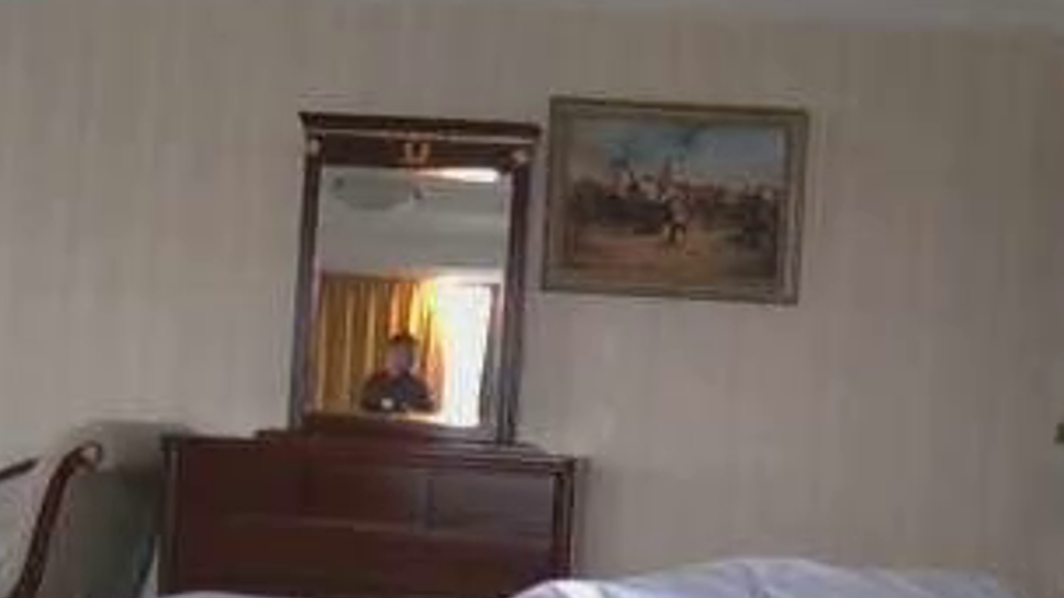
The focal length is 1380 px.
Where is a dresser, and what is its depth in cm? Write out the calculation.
Position in the image: (285, 512)
Opposite edges: (165, 505), (570, 531)
Span in the image = sqrt((570 - 165)**2 + (531 - 505)**2) = 406 px
Physical span ~ 114.2 cm
Depth = focal length * physical span / span in the image = 1380 * 114.2 / 406 = 388.2 cm
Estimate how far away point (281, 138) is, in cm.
431.4
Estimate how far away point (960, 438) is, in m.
4.28
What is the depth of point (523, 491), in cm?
384.6
